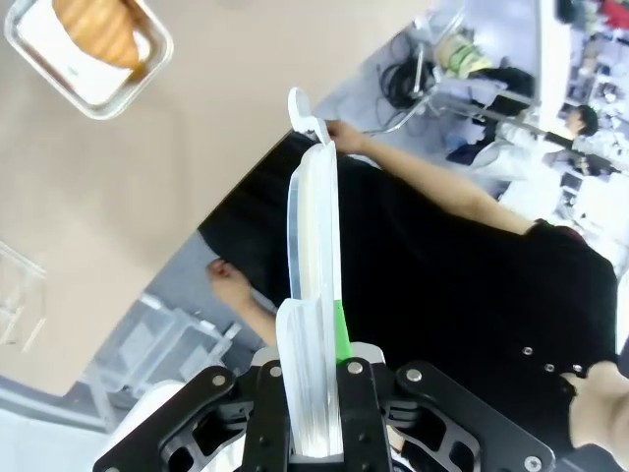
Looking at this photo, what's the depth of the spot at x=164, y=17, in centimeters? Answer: 35.9 cm
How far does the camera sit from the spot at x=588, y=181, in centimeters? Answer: 308.5 cm
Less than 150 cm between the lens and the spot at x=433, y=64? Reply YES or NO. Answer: NO
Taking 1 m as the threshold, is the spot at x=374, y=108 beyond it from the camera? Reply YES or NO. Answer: YES
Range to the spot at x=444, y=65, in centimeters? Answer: 198.0 cm
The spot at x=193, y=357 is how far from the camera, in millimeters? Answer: 1838 mm
